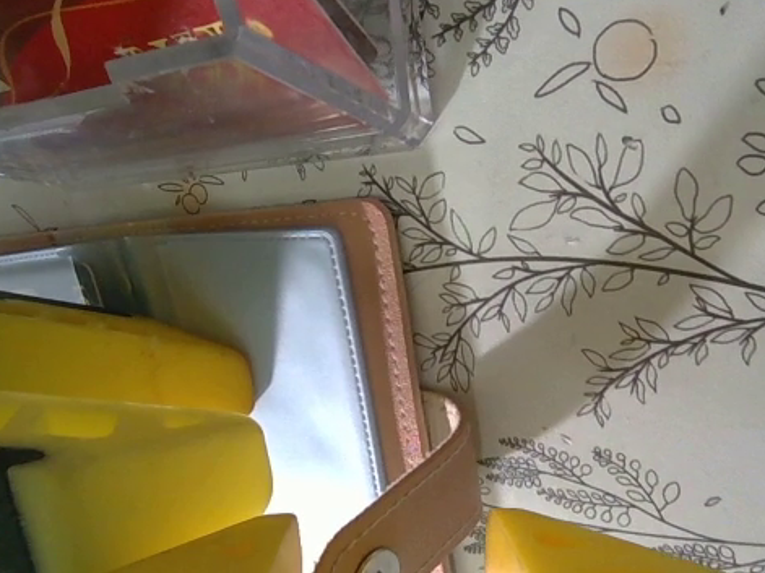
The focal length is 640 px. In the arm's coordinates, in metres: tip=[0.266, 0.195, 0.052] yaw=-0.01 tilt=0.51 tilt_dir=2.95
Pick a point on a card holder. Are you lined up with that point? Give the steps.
Card holder: pixel (426, 510)
Where the gripper would land: (422, 503)
Offset right in the picture ≈ -0.002 m
Offset up in the picture ≈ -0.006 m
Picture right, in the arm's axes = (cos(yaw), sin(yaw)) = (cos(-0.01), sin(-0.01)) = (1.000, -0.010)
Picture up, in the arm's axes = (-sin(yaw), cos(yaw)) = (0.010, 1.000)
Move = offset right × picture right + offset up × picture up = -0.002 × (1.000, -0.010) + (-0.006) × (0.010, 1.000) = (-0.002, -0.006) m
New position = tip + move = (0.266, 0.195) + (-0.002, -0.006) = (0.264, 0.189) m
Distance to move = √((-0.002)² + (-0.006)²) = 0.006 m
Lined up (within 0.02 m)? 0.006 < 0.02, so yes
